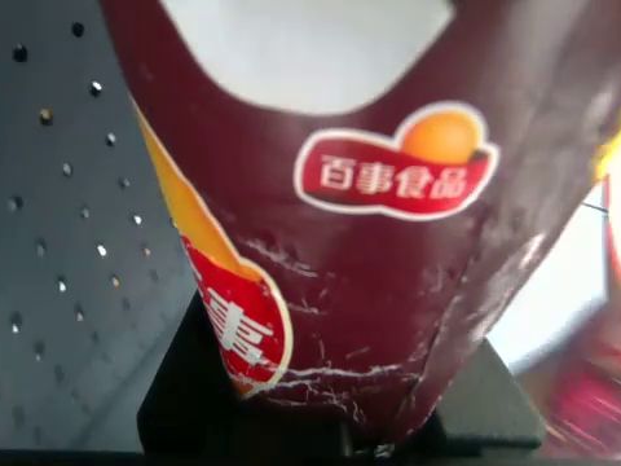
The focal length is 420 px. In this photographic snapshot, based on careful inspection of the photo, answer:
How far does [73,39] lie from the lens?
0.15 metres

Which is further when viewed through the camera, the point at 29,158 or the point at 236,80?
the point at 29,158

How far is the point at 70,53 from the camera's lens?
153 mm

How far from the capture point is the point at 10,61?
5.23 inches

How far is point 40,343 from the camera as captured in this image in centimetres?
18.1

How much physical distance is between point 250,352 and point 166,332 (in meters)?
0.25

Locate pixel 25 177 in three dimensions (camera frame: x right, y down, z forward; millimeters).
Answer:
(-105, -20, 150)

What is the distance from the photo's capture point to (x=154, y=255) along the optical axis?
9.57 inches

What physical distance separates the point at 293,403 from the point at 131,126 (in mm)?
170

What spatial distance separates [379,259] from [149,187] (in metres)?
0.20

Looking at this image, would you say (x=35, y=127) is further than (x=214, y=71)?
Yes

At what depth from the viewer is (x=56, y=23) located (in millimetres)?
145

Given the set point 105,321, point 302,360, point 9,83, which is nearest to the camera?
point 302,360

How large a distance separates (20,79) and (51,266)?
0.250ft

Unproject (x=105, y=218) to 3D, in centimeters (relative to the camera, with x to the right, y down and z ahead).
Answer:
(-9.7, -0.7, 19.6)

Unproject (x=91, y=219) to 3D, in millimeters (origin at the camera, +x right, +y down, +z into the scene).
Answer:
(-99, -6, 188)

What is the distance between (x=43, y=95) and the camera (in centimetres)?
14.7

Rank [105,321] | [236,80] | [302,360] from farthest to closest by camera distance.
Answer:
1. [105,321]
2. [302,360]
3. [236,80]

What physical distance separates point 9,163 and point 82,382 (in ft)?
0.42

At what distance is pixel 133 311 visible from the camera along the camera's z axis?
241 mm

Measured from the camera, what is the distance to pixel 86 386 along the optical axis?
220 millimetres

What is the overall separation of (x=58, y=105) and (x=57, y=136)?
0.01 meters

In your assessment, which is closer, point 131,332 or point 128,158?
point 128,158
